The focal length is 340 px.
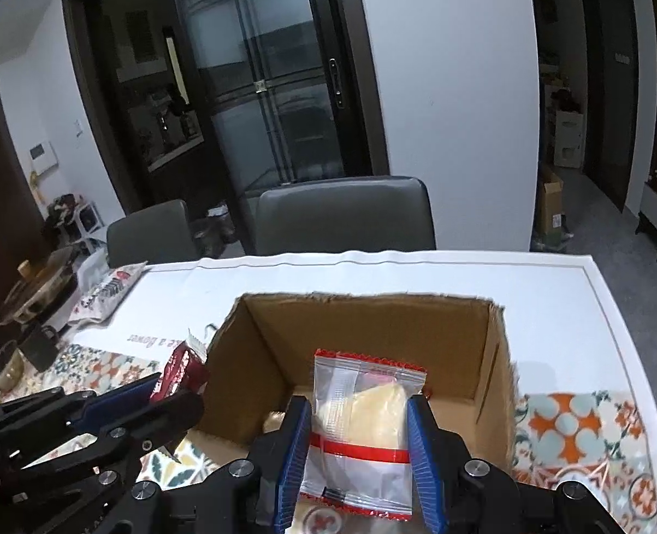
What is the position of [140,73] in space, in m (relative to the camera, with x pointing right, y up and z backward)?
(-1.470, 1.544, -1.996)

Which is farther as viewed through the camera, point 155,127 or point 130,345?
point 155,127

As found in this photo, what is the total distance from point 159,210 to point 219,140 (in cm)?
78.3

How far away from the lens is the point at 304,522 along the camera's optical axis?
25.6 centimetres

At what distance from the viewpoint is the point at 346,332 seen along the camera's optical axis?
0.999 feet

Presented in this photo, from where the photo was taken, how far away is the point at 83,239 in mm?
1719

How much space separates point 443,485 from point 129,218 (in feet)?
3.517

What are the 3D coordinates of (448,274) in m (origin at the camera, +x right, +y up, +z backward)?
(0.193, -0.009, -0.521)

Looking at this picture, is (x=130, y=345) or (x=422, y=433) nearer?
(x=422, y=433)

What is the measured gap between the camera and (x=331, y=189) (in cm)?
66.5

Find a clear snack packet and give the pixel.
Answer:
(361, 430)

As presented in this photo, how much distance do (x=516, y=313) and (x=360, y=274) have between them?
26.3 centimetres

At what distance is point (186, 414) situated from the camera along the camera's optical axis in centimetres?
13.1

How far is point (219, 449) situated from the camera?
202 mm

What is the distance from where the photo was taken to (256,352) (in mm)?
332

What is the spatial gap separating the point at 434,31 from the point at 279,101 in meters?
0.705

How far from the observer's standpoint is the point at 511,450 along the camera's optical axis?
145mm

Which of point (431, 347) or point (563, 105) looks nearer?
point (431, 347)
